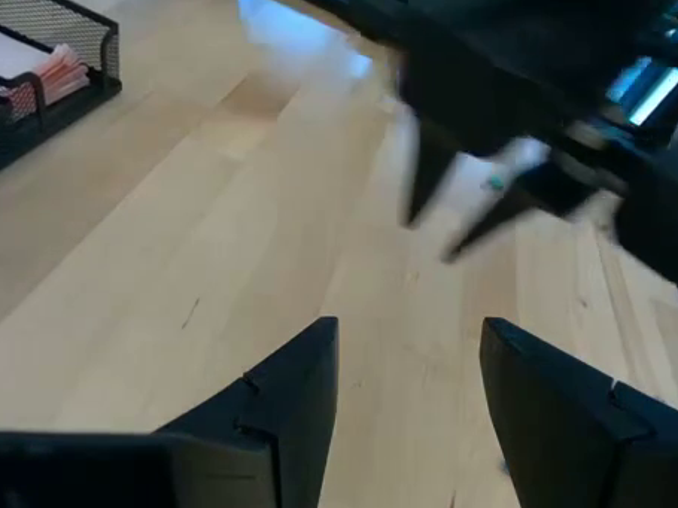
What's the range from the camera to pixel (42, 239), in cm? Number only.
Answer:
26.6
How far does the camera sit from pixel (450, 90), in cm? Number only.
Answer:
15.5
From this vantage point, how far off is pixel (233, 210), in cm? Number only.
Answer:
32.9
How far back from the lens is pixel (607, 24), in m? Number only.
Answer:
0.152
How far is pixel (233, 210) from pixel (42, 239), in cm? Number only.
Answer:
11.2
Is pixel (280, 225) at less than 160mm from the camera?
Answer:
no
